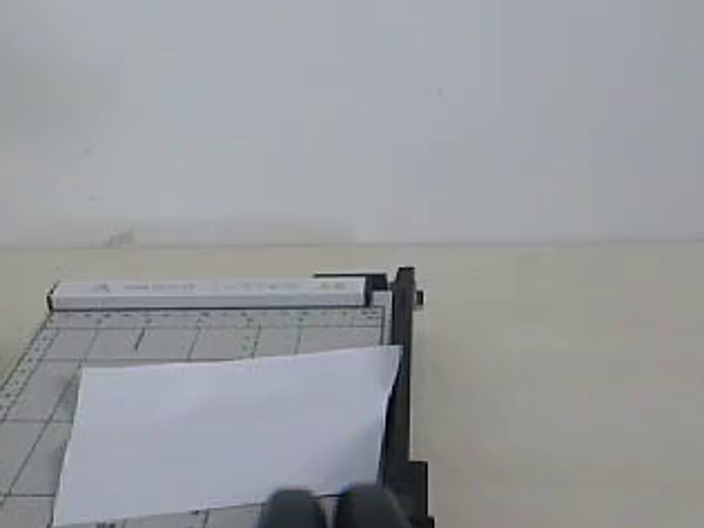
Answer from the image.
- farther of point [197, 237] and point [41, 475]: Point [197, 237]
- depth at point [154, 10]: 64.9 cm
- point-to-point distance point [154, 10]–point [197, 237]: 15.0 cm
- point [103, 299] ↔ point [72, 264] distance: 15.6 cm
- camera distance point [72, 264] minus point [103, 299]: 14.6 cm
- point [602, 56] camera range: 63.9 cm
